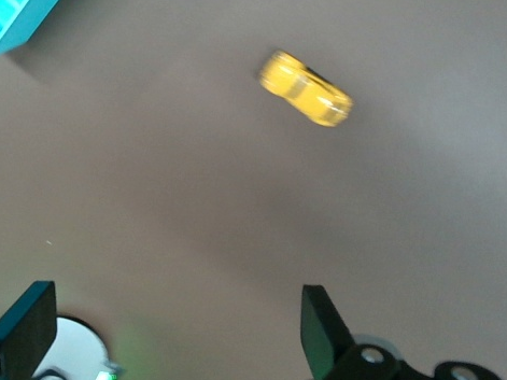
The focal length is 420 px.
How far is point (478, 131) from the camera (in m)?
0.50
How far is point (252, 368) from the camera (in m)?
0.69
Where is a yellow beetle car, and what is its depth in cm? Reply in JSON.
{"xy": [286, 78], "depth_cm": 47.9}
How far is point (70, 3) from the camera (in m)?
0.50
